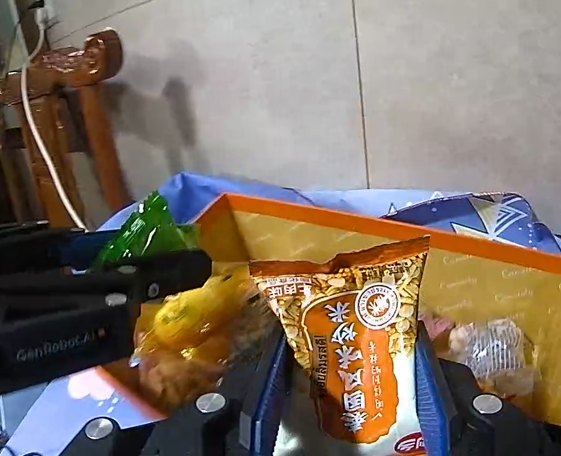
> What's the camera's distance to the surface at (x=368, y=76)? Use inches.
15.0 inches.
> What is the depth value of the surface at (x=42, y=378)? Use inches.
3.4 inches.
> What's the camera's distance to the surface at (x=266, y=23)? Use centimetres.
40.3 centimetres.
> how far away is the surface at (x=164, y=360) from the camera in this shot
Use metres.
0.271 metres.
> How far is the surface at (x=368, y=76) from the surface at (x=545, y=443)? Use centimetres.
38.8 centimetres.
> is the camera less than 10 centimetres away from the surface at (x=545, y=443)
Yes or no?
Yes.
